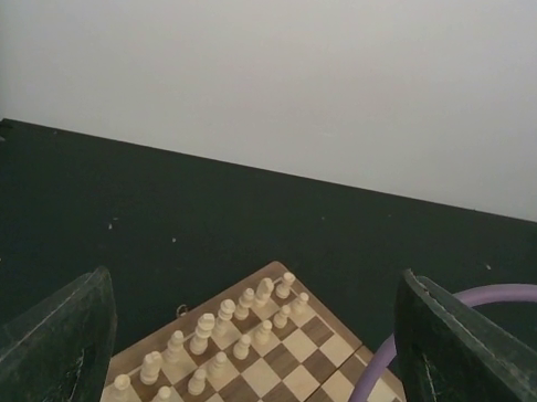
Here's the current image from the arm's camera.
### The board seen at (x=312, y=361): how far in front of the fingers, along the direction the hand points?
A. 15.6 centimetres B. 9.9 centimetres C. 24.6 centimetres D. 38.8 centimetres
C

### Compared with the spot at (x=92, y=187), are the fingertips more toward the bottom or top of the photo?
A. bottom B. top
A

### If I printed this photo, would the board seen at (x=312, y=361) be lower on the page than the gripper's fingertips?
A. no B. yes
B

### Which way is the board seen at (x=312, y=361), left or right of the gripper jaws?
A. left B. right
B

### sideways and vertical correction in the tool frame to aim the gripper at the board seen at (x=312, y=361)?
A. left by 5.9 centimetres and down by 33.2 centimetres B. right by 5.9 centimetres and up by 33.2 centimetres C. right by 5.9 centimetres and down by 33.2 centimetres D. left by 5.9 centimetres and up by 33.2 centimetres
C

